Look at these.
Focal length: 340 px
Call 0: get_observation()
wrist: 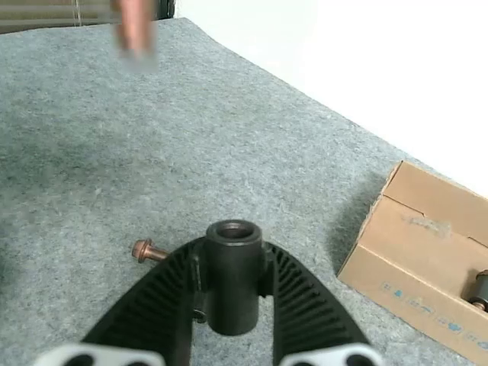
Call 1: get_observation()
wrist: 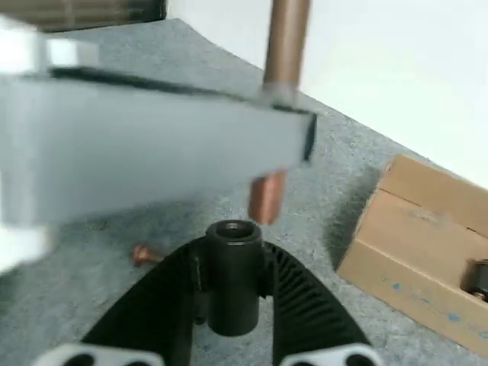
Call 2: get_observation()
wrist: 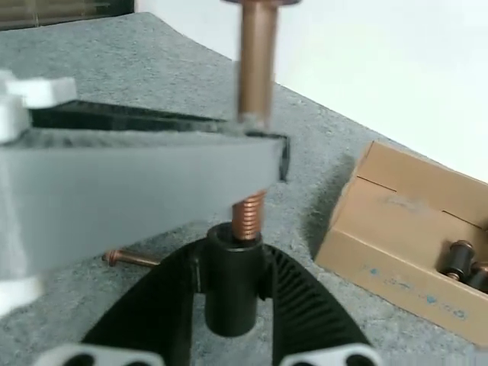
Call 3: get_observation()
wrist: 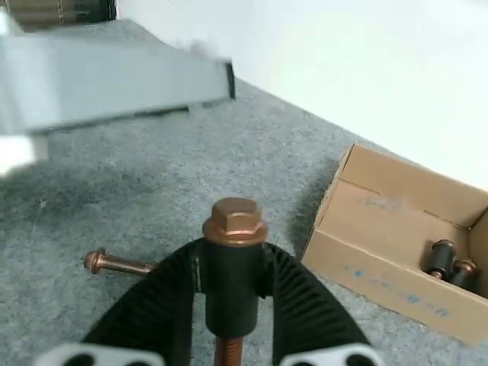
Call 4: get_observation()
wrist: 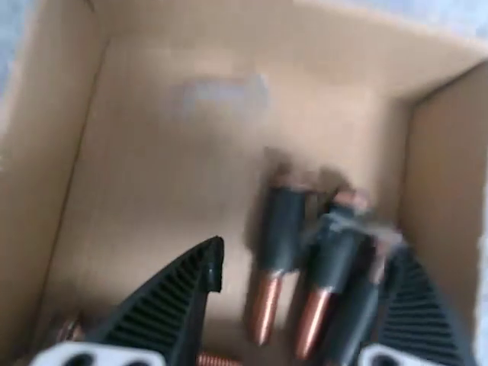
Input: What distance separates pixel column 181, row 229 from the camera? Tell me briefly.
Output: I'd say 14.9 cm.
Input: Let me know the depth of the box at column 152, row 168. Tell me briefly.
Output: It's roughly 15.1 cm from the lens.
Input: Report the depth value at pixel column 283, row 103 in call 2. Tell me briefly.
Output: Close to 56.6 cm.
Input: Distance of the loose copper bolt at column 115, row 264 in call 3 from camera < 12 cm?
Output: No
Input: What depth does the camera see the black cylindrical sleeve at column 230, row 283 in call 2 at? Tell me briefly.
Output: I'd estimate 11.2 cm.
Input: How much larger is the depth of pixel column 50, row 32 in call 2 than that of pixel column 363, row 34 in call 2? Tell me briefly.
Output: It's 16.7 cm deeper.
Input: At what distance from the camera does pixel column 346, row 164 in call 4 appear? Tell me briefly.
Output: 16.3 cm.
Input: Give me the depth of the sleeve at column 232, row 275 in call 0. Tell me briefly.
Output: 11.3 cm or so.
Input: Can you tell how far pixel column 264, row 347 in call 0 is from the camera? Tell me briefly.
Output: 24.6 cm, roughly.
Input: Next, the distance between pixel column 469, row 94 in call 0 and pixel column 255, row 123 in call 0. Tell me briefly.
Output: The distance is about 27.3 cm.
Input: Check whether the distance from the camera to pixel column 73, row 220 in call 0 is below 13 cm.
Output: No
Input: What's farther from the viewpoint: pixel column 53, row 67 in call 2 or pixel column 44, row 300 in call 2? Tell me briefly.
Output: pixel column 53, row 67 in call 2
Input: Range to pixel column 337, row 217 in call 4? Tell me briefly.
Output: Estimated at 14.2 cm.
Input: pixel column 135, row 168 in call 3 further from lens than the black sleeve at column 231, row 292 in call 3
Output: Yes
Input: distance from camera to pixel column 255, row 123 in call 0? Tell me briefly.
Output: About 48.2 cm.
